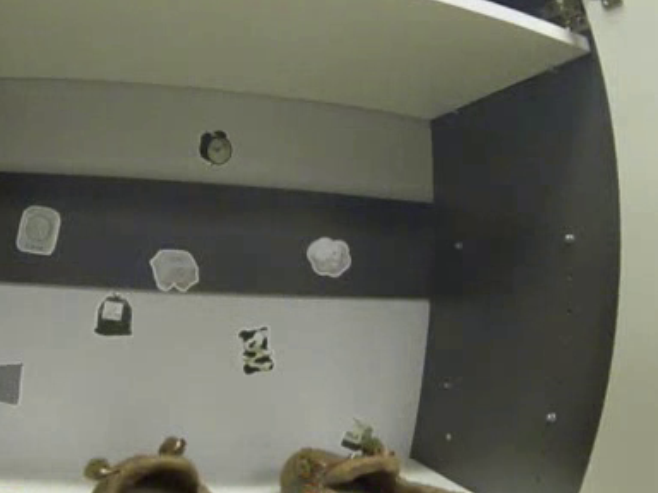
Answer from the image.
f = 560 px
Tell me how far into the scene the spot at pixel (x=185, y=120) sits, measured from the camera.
It's 51.5 cm away.
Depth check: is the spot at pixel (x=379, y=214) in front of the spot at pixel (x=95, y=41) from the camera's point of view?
No
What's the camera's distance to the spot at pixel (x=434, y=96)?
About 55.1 cm from the camera.
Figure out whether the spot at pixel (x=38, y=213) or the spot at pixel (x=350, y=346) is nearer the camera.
The closer one is the spot at pixel (x=38, y=213).
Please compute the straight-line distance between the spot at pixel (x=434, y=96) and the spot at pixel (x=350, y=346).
My estimate is 30.6 cm.
